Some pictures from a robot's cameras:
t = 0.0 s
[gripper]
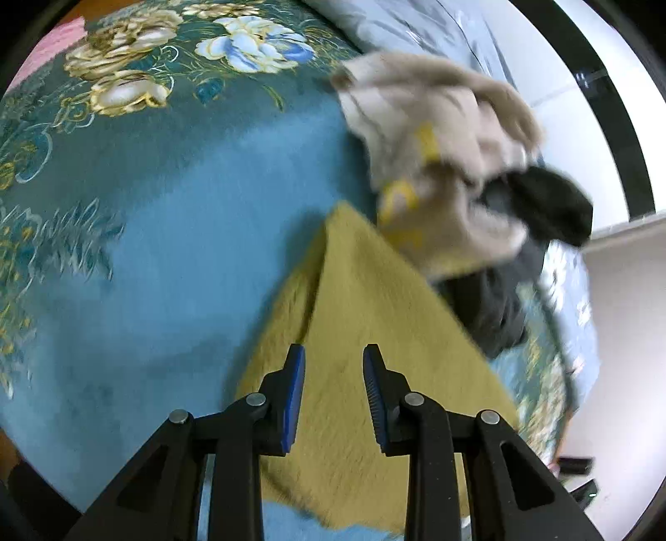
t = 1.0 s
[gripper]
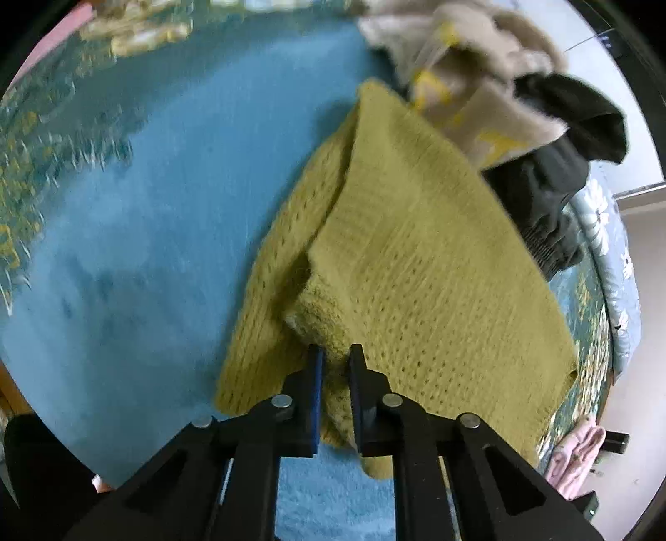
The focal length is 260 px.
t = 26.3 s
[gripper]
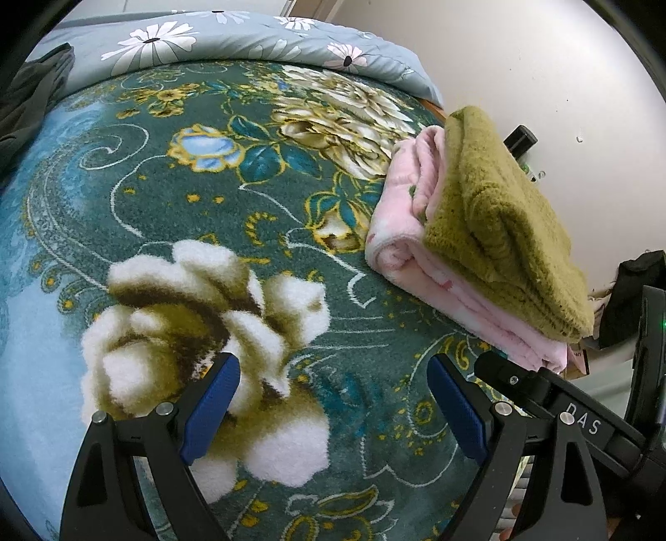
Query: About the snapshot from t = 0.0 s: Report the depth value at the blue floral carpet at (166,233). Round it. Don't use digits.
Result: Seventeen centimetres.
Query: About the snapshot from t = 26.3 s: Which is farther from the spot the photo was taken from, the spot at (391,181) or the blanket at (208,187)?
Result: The spot at (391,181).
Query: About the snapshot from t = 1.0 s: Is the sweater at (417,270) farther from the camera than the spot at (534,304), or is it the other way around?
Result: The spot at (534,304).
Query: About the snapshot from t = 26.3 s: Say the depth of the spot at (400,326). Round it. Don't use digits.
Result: Eighteen centimetres.
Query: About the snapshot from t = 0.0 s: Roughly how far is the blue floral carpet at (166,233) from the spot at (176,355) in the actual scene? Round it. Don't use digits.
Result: Nine centimetres.
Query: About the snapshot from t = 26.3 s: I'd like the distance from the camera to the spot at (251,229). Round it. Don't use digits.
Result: Seventeen centimetres.
